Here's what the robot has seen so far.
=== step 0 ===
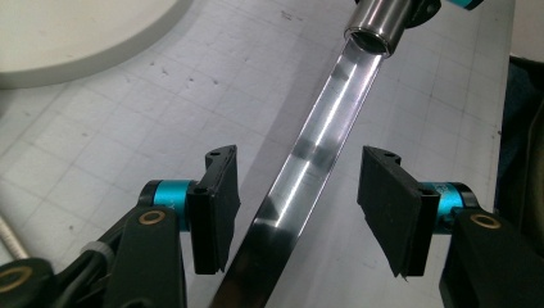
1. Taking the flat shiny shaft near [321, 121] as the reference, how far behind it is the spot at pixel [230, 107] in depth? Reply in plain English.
My estimate is 62 mm.
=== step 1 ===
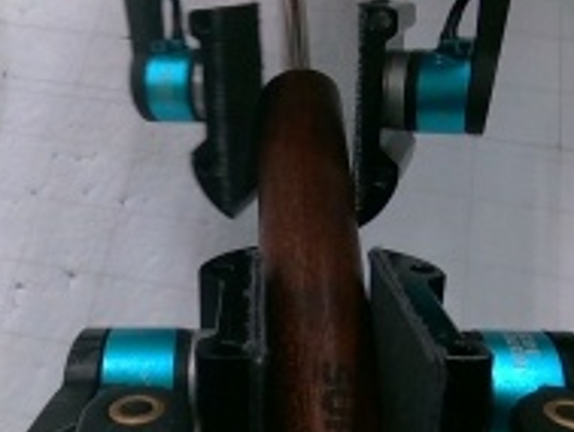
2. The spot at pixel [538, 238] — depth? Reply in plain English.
Depth: 180 mm.
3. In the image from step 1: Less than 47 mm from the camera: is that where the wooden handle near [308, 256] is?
no
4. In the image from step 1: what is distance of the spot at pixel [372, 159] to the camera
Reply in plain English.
About 122 mm from the camera.
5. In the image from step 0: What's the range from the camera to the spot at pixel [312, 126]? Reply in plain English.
The depth is 100 mm.
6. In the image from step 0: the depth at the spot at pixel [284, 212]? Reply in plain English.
96 mm or so.
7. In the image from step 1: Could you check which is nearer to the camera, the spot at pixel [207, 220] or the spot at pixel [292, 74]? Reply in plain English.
The nearer one is the spot at pixel [292, 74].
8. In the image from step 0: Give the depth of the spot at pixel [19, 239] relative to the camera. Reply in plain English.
Depth: 124 mm.
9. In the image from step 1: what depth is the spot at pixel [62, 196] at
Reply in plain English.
Maybe 185 mm.
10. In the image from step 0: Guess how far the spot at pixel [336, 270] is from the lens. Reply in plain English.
That's 137 mm.
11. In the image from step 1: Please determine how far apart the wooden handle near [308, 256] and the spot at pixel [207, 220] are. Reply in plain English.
approx 88 mm
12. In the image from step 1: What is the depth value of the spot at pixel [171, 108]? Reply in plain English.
The camera is 136 mm from the spot at pixel [171, 108].
